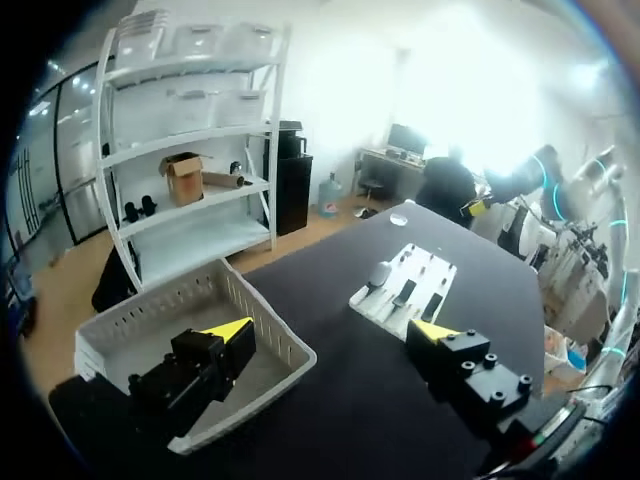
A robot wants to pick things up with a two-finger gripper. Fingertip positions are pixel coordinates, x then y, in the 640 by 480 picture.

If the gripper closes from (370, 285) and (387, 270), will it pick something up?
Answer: No

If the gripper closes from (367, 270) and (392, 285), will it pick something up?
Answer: Yes

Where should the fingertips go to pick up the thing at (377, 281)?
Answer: [[369, 273], [387, 284]]

